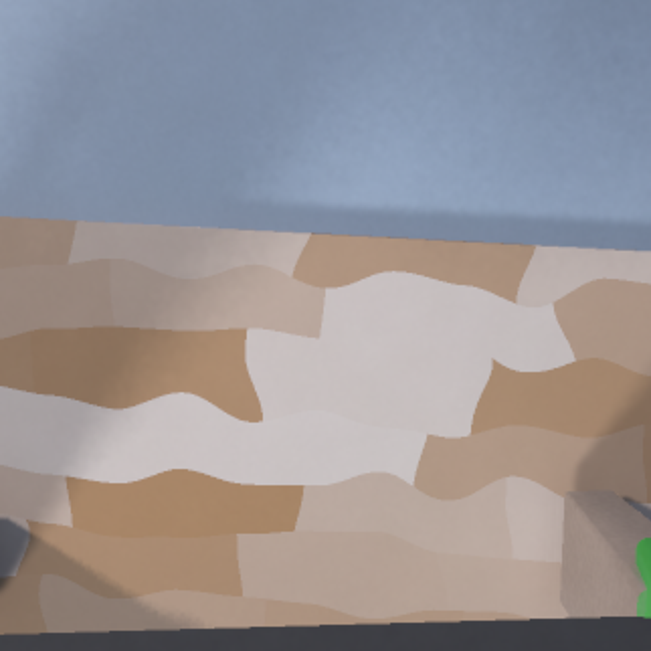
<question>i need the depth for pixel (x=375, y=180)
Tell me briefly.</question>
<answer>The camera is separated from pixel (x=375, y=180) by 0.113m.</answer>
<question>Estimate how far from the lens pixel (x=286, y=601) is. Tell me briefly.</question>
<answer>The camera sees pixel (x=286, y=601) at a depth of 0.120m.</answer>
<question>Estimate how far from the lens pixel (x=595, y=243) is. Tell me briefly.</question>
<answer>Pixel (x=595, y=243) lies at roughly 0.115m from the camera.</answer>
